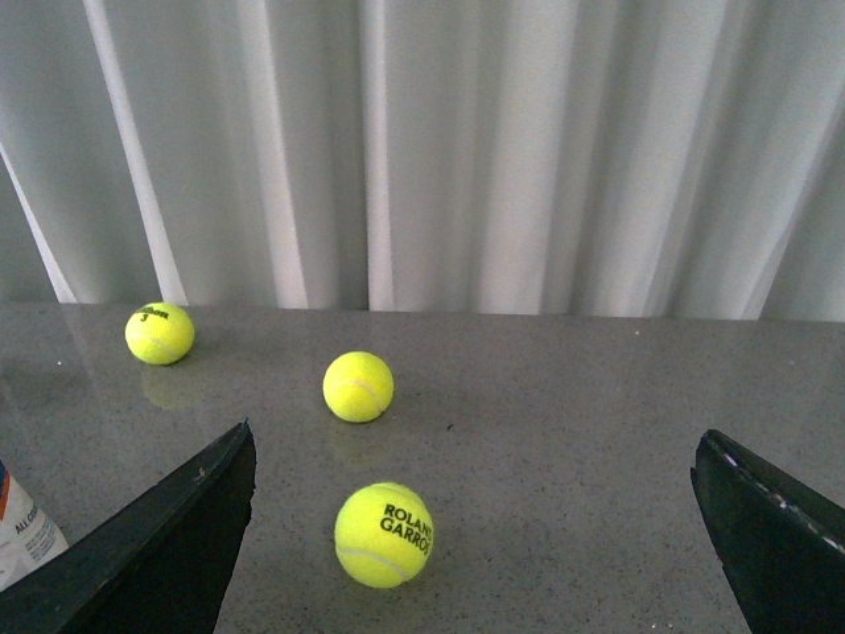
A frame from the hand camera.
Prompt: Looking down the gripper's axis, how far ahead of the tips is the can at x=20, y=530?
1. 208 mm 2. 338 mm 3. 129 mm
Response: 3. 129 mm

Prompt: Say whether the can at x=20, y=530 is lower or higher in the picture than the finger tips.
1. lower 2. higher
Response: 1. lower

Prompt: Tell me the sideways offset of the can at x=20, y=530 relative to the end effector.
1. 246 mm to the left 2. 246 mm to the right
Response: 1. 246 mm to the left

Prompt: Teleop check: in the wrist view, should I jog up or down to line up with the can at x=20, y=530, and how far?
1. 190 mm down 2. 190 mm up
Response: 1. 190 mm down

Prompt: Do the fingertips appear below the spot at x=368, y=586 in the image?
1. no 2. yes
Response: 1. no

